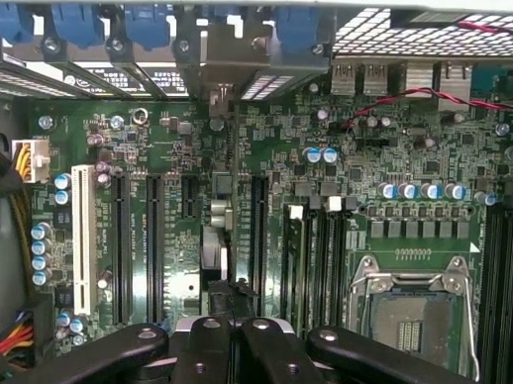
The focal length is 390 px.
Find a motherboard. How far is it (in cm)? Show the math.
Pixel: (347, 211)
Opposite edges: (32, 205), (498, 233)
Apparent size = √((498 − 32)² + (233 − 205)²) = 467 px
Real size ≈ 28.0 cm
Distance from the camera = focal length × real size / apparent size = 390 × 28.0 / 467 = 23.4 cm
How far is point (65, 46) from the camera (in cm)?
11.8
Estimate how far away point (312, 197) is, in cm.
21.7
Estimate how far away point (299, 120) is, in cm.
22.8
